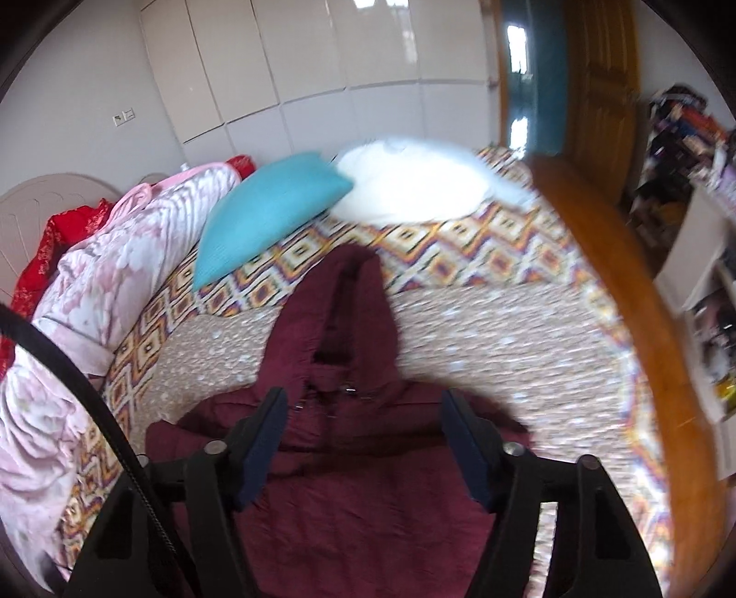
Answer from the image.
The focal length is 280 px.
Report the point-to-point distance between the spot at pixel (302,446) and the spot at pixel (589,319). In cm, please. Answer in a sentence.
I'd say 49.8 centimeters.

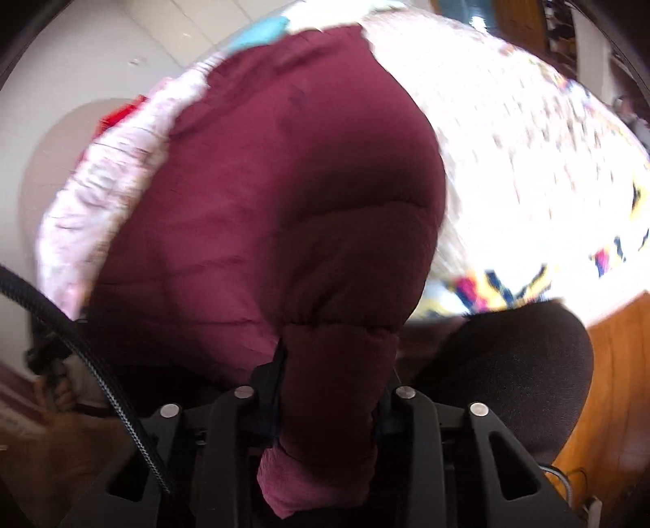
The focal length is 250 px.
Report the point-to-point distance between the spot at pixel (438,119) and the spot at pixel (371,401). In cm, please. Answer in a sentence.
I'd say 18.5 centimeters.

